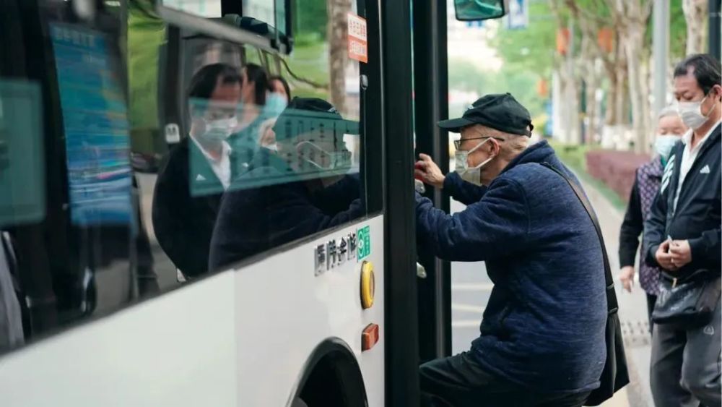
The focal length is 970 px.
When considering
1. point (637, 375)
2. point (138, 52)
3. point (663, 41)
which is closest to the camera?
point (138, 52)

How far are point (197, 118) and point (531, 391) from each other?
1.88 meters

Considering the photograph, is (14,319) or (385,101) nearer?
(14,319)

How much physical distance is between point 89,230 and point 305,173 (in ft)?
3.69

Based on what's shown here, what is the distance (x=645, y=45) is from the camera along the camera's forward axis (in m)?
27.1

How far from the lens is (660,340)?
454 centimetres

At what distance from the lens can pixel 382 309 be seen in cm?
331

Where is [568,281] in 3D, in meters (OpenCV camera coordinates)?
(0.70, 0.26, 3.29)

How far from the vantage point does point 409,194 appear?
10.9 feet

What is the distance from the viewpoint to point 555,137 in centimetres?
5556

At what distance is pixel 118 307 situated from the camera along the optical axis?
1.53 meters

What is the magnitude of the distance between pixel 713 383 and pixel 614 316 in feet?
2.84

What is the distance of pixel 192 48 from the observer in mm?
1940

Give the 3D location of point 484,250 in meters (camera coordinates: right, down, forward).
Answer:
(0.42, 0.16, 3.30)

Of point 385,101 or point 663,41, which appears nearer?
point 385,101

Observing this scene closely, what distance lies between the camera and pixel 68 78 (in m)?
1.51

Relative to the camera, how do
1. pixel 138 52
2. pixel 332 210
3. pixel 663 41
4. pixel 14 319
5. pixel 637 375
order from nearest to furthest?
pixel 14 319, pixel 138 52, pixel 332 210, pixel 637 375, pixel 663 41

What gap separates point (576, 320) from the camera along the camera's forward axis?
3.29 meters

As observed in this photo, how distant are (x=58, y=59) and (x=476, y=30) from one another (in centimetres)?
2733

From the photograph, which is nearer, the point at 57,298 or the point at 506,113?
the point at 57,298

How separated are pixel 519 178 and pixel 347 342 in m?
0.85

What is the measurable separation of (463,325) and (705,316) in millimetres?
4218

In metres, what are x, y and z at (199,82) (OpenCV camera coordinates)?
(-0.33, -0.25, 1.96)
